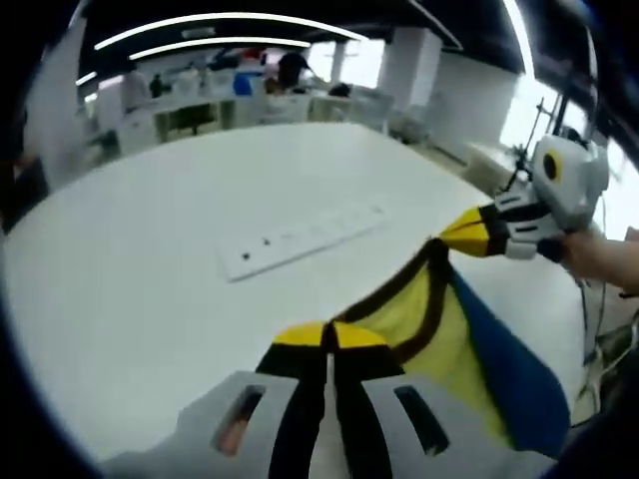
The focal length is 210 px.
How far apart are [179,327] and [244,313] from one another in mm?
72

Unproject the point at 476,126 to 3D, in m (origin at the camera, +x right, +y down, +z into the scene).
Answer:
(3.042, -2.186, 3.117)

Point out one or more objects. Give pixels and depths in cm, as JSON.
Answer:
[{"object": "table", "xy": [150, 269], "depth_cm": 19.2}, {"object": "garment", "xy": [439, 339], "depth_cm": 17.5}]

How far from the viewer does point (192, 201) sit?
303mm

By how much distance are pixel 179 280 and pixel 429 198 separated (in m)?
0.493

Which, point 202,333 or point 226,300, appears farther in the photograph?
point 226,300

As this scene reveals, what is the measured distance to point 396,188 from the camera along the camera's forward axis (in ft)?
1.455

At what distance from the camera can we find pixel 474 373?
0.136 metres

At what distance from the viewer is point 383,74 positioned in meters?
3.269

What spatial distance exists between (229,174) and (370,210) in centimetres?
28.5

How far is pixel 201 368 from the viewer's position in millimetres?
134

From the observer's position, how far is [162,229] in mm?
245

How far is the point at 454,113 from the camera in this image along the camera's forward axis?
11.014ft

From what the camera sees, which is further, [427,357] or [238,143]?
[238,143]

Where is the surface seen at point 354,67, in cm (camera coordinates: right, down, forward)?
(65.7, -396.8, 390.1)

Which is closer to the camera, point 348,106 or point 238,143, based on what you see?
point 238,143

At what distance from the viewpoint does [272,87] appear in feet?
5.536

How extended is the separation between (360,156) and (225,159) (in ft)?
1.178
